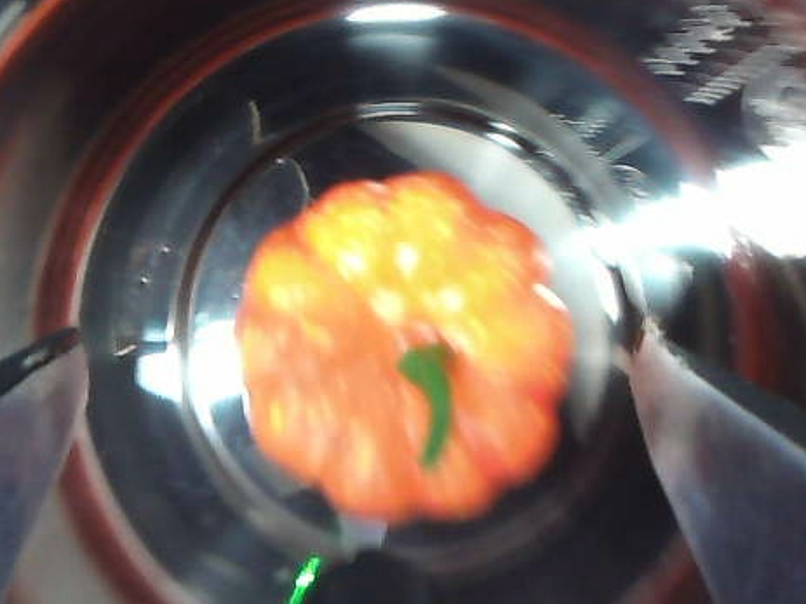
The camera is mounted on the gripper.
Robot, is the pumpkin at (401, 340) under 1.6 cm from your finger tips? Return a boolean. False
